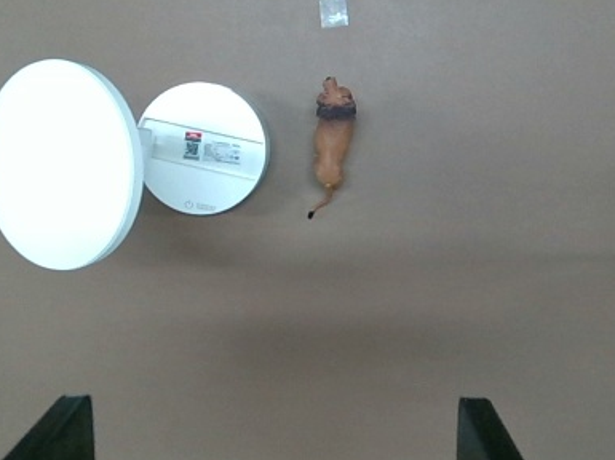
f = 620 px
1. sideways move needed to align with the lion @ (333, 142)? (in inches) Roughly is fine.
Around 1 inch right.
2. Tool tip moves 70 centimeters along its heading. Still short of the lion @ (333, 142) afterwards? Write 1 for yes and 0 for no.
0
